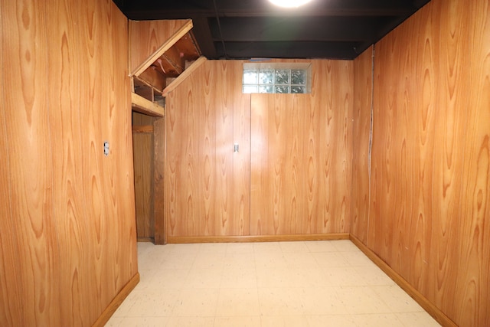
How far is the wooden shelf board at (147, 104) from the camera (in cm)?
243.2
